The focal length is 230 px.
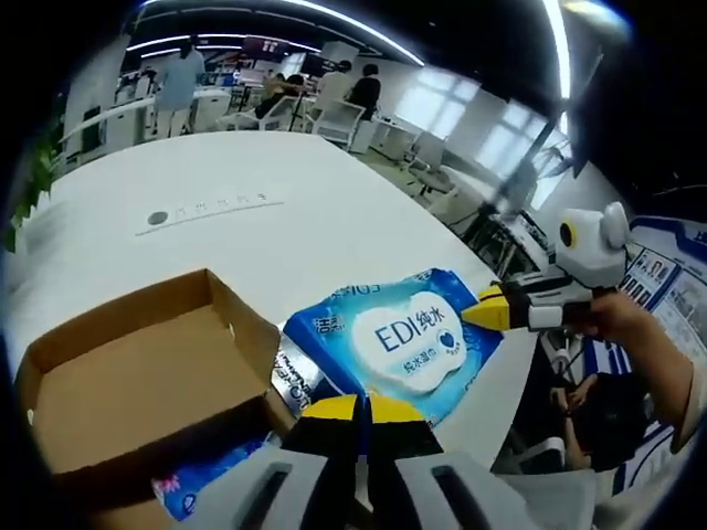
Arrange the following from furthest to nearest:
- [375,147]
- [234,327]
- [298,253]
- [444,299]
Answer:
[375,147] > [298,253] > [444,299] > [234,327]

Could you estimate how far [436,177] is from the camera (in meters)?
2.443

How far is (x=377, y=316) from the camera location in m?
0.159

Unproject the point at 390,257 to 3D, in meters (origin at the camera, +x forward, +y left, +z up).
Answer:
(0.428, -0.048, 0.056)

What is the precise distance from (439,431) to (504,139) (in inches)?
177.87

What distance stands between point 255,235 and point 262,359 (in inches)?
10.14

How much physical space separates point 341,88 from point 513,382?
281.3 cm

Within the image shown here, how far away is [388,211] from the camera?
563mm

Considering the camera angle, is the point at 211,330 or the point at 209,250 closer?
the point at 211,330

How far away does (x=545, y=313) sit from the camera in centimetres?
15.3

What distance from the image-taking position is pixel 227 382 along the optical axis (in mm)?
121

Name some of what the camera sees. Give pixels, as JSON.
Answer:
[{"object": "blue flowered pack", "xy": [210, 475]}, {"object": "open cardboard shoe box", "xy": [133, 375]}]

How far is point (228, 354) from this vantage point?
145 millimetres

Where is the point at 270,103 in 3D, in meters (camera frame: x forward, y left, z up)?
(1.524, 0.883, 1.731)

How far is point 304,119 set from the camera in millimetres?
2092

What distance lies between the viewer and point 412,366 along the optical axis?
0.477 ft

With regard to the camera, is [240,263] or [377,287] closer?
[377,287]

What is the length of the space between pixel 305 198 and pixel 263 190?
93 millimetres
